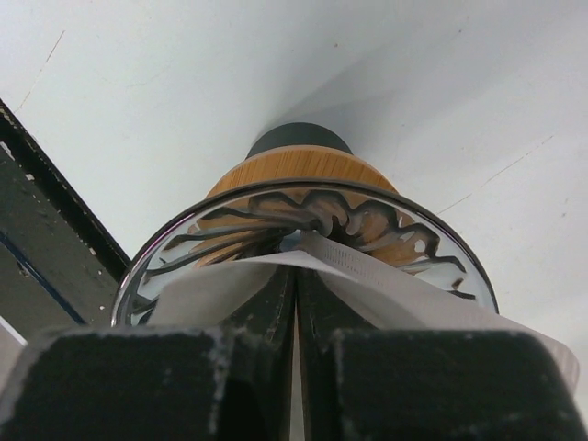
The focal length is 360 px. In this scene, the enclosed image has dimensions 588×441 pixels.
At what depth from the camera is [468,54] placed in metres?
0.26

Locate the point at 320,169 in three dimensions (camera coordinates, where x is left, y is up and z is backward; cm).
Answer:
(-0.9, 2.1, -14.1)

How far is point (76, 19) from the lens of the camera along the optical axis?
0.813 ft

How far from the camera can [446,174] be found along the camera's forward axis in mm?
288

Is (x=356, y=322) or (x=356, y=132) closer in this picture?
(x=356, y=322)

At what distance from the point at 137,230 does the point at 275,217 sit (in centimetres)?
24.3

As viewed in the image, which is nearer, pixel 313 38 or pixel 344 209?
pixel 344 209

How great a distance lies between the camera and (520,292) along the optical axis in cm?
33.0

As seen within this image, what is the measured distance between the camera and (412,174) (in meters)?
0.29

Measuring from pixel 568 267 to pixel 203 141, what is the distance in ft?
1.10

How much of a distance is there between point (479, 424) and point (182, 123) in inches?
11.07

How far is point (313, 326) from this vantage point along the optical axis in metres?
0.08

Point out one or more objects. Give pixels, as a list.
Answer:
- white coffee filter [404, 289]
- clear ribbed dripper [367, 221]

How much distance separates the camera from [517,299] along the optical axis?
1.091 ft

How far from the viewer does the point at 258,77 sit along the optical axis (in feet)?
0.86

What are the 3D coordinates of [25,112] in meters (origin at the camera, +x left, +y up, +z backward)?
(0.209, 0.084, -0.272)

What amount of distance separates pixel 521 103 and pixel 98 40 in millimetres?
312

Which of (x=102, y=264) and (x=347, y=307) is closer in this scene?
(x=347, y=307)
